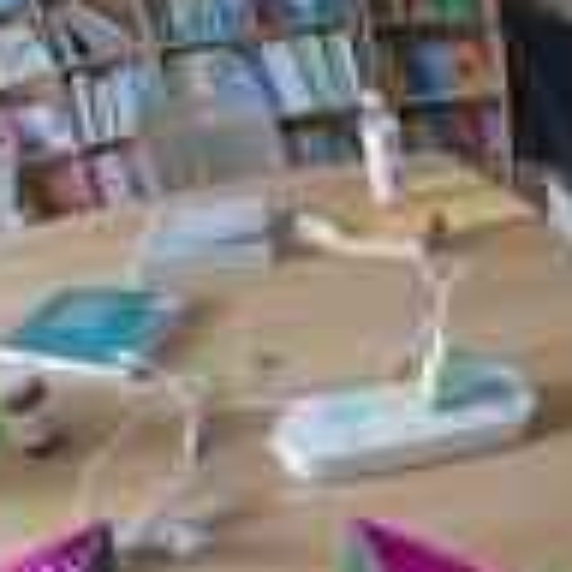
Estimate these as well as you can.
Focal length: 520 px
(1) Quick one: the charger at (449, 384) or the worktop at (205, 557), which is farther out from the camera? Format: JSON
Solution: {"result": "charger"}
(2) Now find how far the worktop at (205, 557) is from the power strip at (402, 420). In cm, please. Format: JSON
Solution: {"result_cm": 19.2}
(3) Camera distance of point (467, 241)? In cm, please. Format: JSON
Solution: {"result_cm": 77.2}
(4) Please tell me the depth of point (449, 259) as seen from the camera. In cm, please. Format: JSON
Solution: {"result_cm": 72.3}
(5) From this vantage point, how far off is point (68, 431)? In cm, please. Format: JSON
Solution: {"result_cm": 49.1}
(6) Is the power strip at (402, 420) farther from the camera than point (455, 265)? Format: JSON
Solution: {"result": false}
